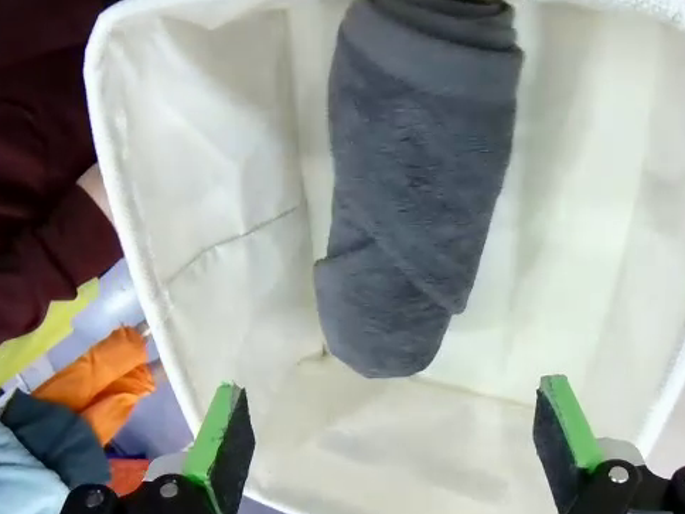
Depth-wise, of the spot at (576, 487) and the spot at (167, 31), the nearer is the spot at (576, 487).
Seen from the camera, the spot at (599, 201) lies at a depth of 0.24 m.
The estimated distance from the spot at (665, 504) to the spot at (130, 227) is 0.20 m.
